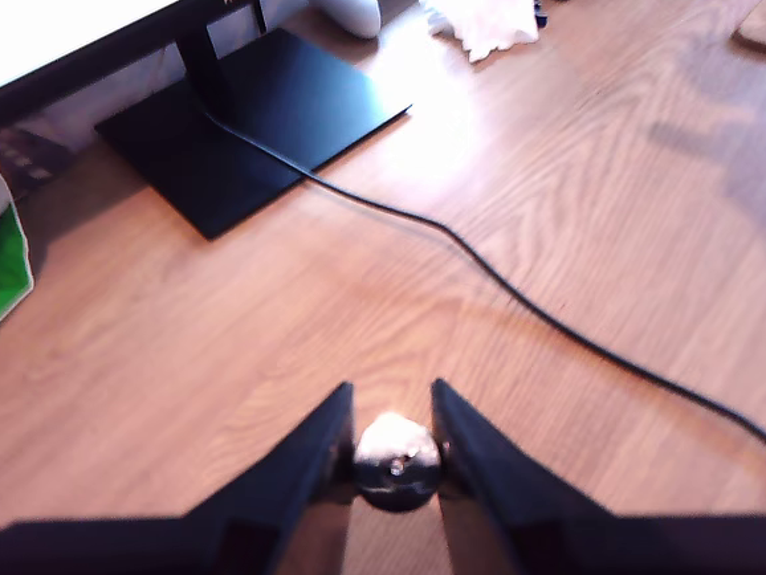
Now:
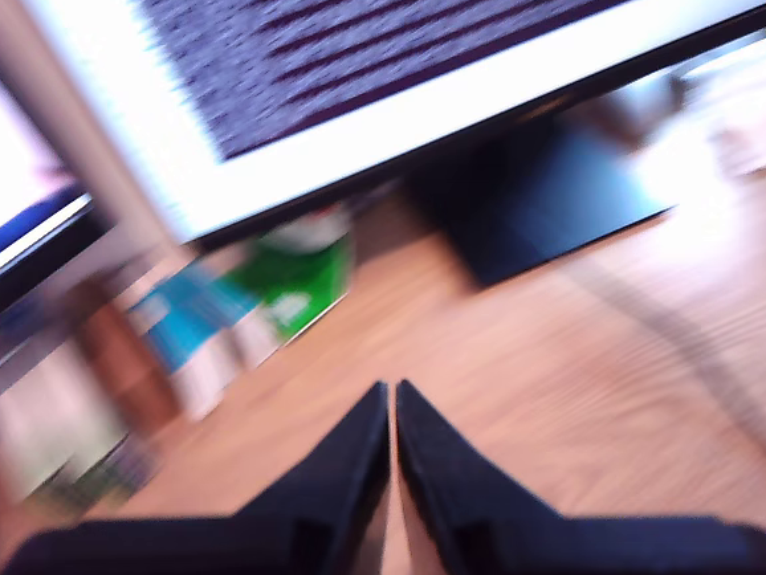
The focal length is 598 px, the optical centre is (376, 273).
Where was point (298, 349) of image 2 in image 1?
out of view
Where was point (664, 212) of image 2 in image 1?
[402, 114]
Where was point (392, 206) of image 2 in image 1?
[88, 164]
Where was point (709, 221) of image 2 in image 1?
[446, 115]
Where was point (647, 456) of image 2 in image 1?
[433, 371]
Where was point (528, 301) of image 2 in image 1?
[274, 236]
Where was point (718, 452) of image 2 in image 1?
[503, 344]
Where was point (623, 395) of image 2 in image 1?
[395, 312]
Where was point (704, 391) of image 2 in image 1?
[476, 284]
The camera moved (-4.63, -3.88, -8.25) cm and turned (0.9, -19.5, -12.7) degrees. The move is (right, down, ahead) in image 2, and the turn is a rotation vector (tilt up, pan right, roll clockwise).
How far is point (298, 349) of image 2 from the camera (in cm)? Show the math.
Same point in image 1: out of view, so can't triangulate
Depth by eye ≈ 48.6 cm
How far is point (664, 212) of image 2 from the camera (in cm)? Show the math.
Same point in image 1: (402, 114)
Lens distortion: small
With the camera's turn undone = (402, 114) rotated by (-0.9, 19.5, 12.7) degrees = (653, 145)
Disparity in y = 145 − 212 = -67 px
Pixels from centre = 145 − 273 = -128 px
Depth = (focal length × move down − pixels from centre × move ahead) / disparity = (598 × (-3.88) − (-128) × (-8.25)) / (-67) = (-2320.24 − 1056) / (-67) = -3376.24 / (-67) = 50.4 cm
